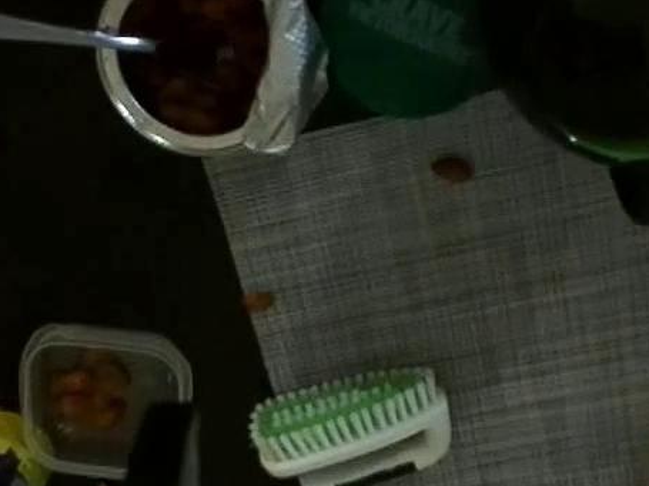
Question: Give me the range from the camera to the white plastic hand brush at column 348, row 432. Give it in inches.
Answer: 21.6 inches

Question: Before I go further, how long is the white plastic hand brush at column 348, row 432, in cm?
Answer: 10.2 centimetres

